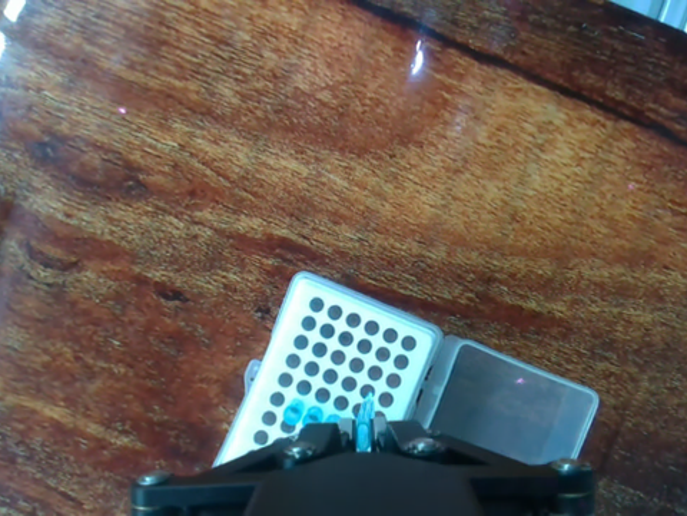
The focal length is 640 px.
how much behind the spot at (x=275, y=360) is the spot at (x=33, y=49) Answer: 0.067 m
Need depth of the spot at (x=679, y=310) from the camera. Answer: 0.391 m
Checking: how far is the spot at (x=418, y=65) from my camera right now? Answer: 0.401 m
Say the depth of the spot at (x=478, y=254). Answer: 0.396 m
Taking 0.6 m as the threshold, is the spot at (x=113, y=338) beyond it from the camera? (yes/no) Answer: No
